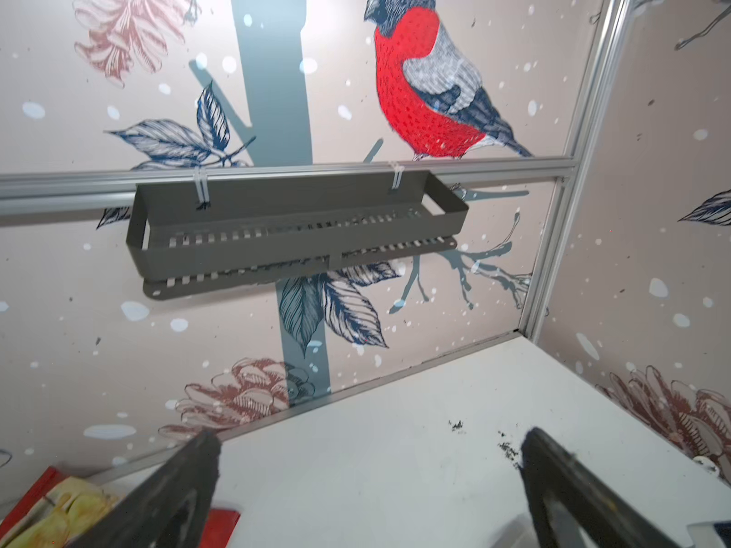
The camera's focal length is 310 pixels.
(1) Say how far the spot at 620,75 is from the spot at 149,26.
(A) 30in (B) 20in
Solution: A
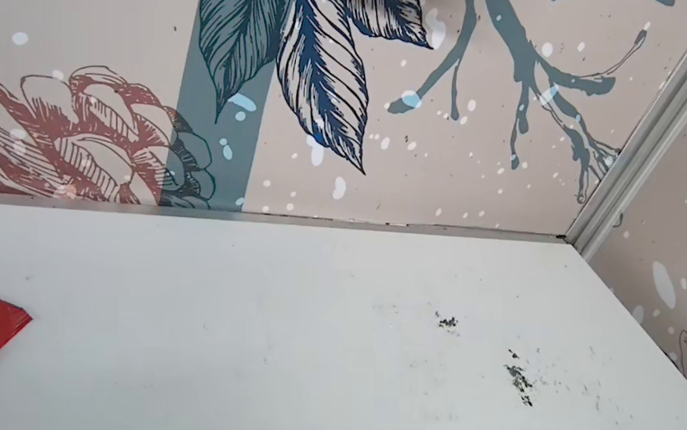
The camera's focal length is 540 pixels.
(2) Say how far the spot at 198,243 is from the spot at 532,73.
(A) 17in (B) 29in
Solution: A
